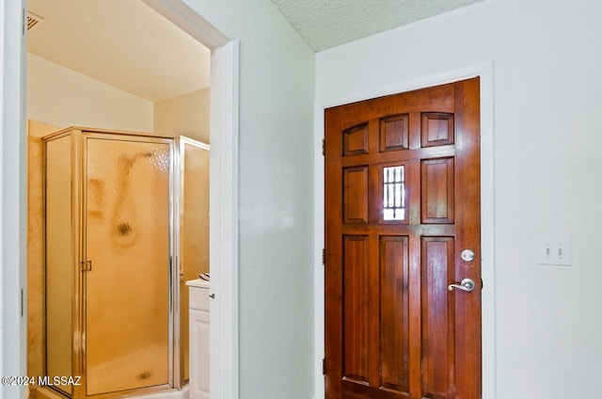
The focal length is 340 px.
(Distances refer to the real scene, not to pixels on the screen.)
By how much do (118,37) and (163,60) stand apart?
14.2 inches

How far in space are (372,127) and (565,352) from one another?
143 centimetres

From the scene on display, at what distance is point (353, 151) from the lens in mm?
2127

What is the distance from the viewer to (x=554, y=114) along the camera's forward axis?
61.2 inches

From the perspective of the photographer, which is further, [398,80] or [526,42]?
[398,80]

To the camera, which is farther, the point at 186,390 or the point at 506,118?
the point at 186,390

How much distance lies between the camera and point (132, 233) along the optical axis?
2461 mm

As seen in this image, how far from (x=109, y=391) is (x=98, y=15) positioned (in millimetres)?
2446

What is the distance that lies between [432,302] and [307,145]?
1.16m

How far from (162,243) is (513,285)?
2244 mm

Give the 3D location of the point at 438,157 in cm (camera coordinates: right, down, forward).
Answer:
(74, -22, 183)

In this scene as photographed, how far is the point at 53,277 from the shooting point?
7.85 feet

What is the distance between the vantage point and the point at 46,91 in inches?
104

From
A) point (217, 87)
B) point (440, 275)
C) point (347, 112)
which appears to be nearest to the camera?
point (217, 87)

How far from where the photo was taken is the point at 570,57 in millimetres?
1532

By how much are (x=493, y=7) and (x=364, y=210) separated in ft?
4.06

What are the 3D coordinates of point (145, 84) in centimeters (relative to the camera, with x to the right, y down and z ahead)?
(-138, -102, 302)

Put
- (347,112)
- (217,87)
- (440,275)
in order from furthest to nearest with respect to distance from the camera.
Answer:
(347,112) > (440,275) > (217,87)

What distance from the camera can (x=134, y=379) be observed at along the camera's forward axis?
2420 millimetres

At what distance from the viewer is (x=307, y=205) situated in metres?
2.13

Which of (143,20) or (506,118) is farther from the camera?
(143,20)

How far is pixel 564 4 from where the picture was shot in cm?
155

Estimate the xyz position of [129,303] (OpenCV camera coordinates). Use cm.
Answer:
(-123, 75, 245)
